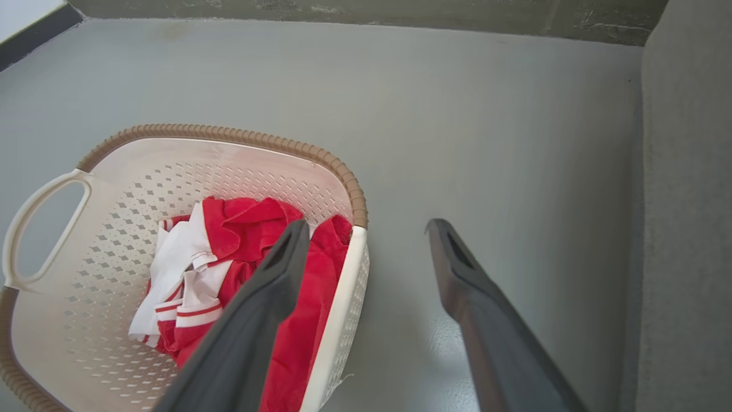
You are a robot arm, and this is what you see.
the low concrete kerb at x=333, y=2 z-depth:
0.466 m.
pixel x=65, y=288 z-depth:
0.250 m.
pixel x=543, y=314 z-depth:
0.272 m.
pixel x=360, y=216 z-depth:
0.188 m.
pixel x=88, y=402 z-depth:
0.212 m.
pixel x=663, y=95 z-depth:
0.205 m.
